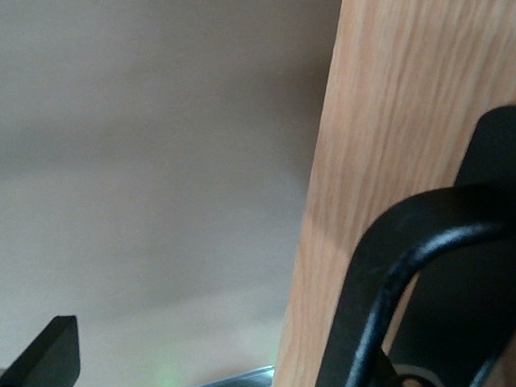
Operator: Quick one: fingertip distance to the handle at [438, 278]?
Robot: 8.1 cm
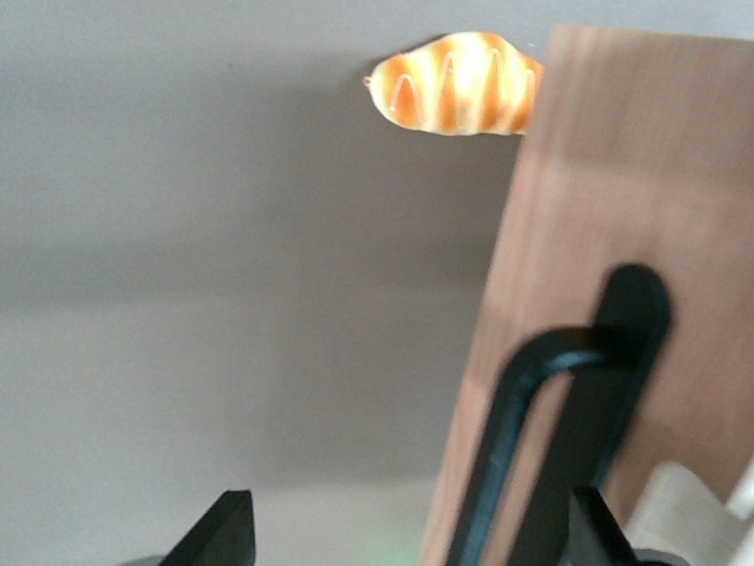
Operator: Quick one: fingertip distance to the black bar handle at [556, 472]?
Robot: 4.9 cm
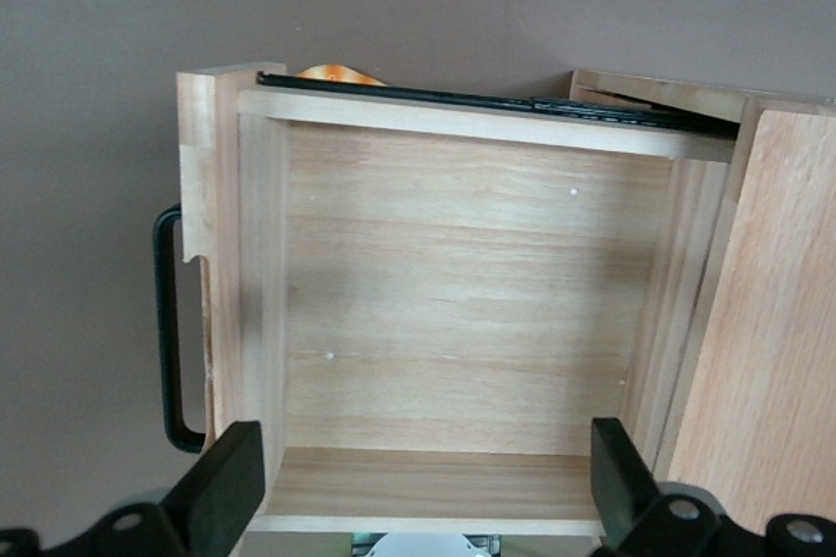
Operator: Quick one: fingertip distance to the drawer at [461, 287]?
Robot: 24.0 cm
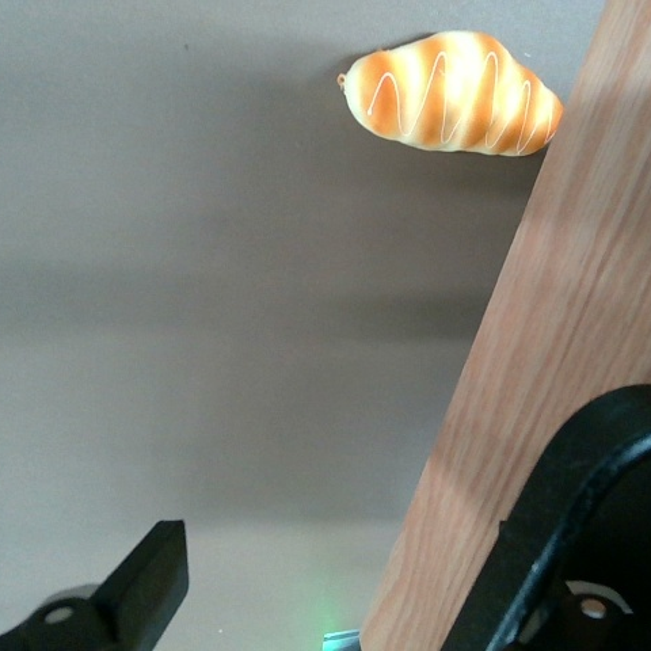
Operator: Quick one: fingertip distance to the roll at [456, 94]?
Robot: 21.8 cm
